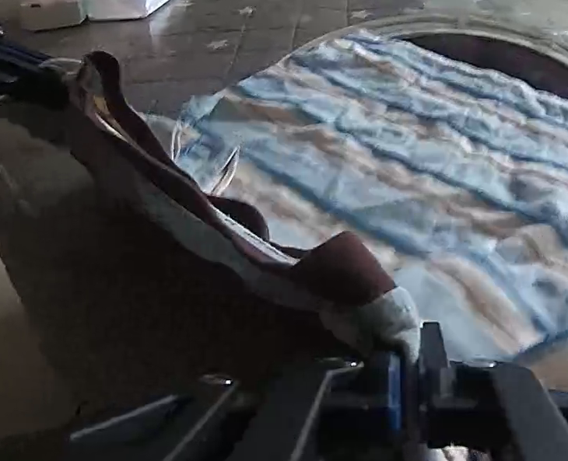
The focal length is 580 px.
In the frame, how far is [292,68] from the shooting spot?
19.97 inches

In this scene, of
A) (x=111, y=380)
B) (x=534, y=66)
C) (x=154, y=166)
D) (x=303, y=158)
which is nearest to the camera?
(x=154, y=166)

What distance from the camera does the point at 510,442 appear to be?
6.9 cm

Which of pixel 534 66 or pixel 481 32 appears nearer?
pixel 534 66

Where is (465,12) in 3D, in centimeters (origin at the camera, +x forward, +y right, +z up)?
(60.9, 20.3, 25.2)

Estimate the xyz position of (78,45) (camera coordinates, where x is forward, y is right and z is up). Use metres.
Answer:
(0.606, -0.241, 0.202)

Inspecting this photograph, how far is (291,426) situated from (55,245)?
1.025 feet

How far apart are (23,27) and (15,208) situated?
376 mm

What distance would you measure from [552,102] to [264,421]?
1.459ft

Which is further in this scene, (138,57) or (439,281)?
(138,57)

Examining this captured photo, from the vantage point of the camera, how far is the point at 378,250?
31.6cm

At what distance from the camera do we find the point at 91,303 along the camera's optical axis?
313 millimetres

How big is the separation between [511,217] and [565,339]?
92mm

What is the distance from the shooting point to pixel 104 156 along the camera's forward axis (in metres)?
0.20

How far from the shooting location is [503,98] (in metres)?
0.45

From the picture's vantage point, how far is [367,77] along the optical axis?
485 mm

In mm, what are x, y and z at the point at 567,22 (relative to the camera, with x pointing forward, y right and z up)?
(581, 322, 244)

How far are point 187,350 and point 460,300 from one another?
0.449ft

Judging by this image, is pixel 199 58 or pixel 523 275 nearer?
pixel 523 275

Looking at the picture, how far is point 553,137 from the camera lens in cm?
39.8

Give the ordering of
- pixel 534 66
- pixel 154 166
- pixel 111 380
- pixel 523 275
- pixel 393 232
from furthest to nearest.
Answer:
pixel 534 66 → pixel 393 232 → pixel 523 275 → pixel 111 380 → pixel 154 166

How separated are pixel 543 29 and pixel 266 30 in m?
0.30

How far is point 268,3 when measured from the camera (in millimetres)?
654
